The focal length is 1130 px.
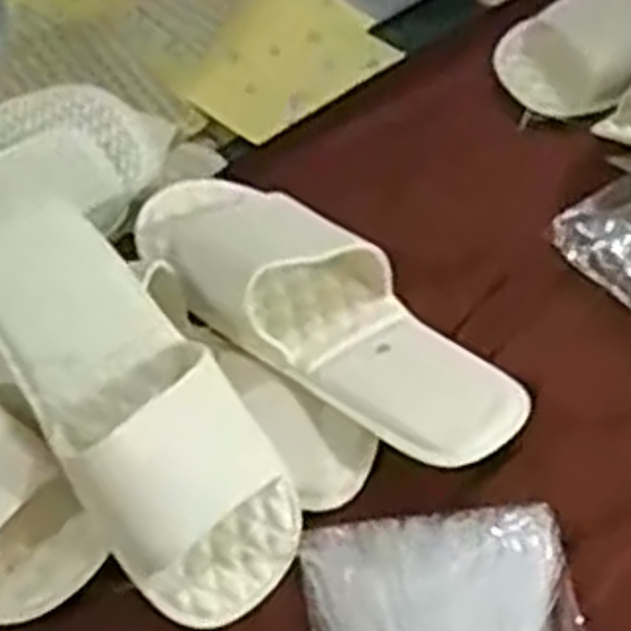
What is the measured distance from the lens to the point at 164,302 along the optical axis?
0.660 metres

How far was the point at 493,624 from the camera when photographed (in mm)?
573

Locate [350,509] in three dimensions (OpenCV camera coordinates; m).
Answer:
(0.020, 0.110, 0.629)

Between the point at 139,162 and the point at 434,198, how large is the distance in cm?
20.3

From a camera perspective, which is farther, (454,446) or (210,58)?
(210,58)

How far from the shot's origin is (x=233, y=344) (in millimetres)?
677

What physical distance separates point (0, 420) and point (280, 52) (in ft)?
1.675

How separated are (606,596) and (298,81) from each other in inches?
21.83

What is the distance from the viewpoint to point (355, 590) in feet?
1.943

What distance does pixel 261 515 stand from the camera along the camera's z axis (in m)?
0.613

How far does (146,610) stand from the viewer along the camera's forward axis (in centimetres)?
59.3

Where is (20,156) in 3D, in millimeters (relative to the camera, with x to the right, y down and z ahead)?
(-186, -99, 736)

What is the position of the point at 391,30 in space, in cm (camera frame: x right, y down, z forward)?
(6.8, -24.8, 101.9)

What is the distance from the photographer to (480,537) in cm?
59.7

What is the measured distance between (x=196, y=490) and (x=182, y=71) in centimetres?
52.5

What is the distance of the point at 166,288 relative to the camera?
26.18 inches

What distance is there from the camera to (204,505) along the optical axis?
580mm

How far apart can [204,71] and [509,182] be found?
13.37 inches

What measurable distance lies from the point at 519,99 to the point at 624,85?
0.240ft
